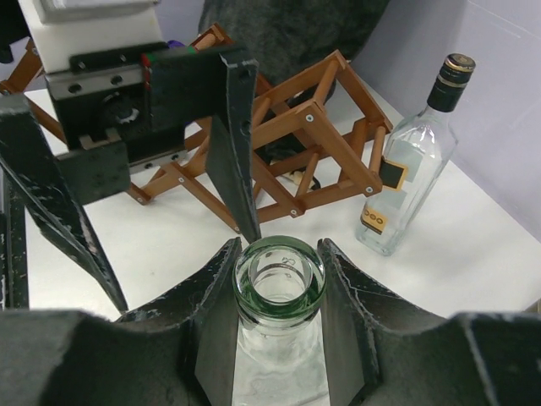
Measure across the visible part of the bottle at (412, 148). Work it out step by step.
Physical size: about 6.7 cm
Opposite edges: (390, 135), (443, 167)
Size in pixels = sqrt((443 - 390)^2 + (167 - 135)^2) = 62 px
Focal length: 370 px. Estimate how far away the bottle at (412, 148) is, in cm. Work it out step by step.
Distance = focal length * physical size / size in pixels = 370 * 6.7 / 62 = 40.0 cm
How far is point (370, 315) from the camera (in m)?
0.072
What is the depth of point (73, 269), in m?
0.470
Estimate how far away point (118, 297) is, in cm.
20.1
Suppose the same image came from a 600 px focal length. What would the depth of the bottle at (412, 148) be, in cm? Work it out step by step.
Distance = focal length * physical size / size in pixels = 600 * 6.7 / 62 = 64.8 cm
